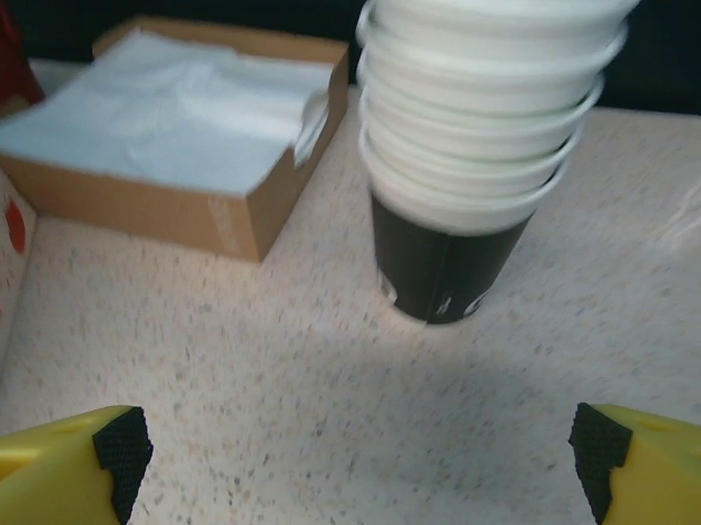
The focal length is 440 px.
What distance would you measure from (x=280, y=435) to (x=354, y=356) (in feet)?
0.19

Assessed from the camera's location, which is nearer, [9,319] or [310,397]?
[310,397]

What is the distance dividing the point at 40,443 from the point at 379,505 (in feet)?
0.52

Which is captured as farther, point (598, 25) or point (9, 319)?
point (9, 319)

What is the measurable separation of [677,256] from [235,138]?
0.31 metres

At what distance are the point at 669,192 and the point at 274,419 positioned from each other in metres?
0.34

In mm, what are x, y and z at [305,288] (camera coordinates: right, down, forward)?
(-28, 16, 273)

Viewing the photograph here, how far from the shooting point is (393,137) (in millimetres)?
164

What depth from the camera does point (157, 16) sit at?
0.44m

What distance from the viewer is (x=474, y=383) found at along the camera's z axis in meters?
0.23

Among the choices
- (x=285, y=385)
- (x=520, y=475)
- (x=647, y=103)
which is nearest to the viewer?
(x=520, y=475)

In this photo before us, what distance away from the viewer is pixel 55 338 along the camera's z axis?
0.813 feet

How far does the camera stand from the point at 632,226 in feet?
1.02

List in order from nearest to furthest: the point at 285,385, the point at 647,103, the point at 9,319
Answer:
the point at 285,385 → the point at 9,319 → the point at 647,103

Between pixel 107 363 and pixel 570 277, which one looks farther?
pixel 570 277

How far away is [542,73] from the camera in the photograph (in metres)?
0.13

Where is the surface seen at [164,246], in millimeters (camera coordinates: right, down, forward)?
(-127, -11, 296)

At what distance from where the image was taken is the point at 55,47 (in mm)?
482

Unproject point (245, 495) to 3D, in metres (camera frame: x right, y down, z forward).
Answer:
(-0.048, 0.106, 0.195)

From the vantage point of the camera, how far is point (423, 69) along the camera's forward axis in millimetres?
137

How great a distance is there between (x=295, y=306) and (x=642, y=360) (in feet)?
0.66

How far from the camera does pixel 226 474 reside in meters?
0.20
